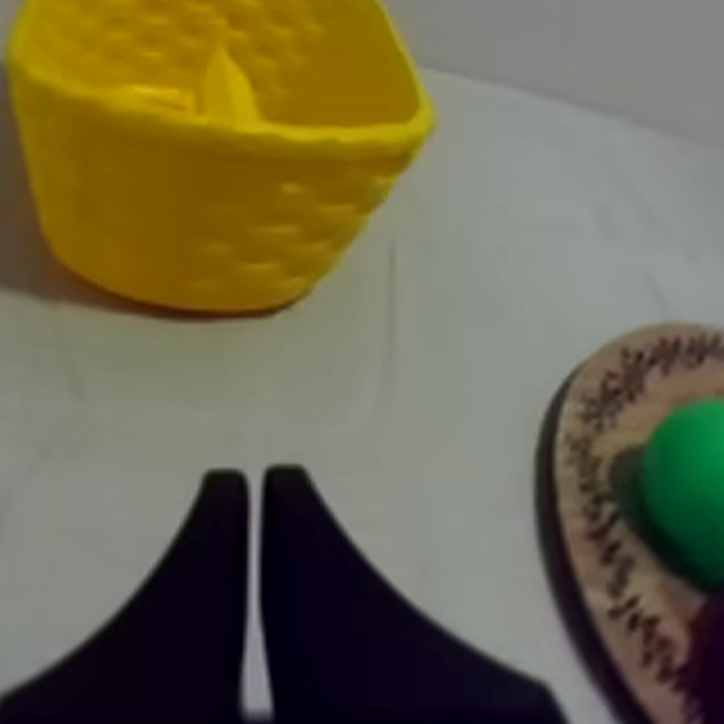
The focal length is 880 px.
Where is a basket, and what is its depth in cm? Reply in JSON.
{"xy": [207, 155], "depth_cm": 34.7}
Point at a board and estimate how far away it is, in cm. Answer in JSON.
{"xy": [593, 500], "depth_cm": 37.8}
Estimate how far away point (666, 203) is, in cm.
63.9
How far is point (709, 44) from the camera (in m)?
0.685
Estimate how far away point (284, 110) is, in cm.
54.2
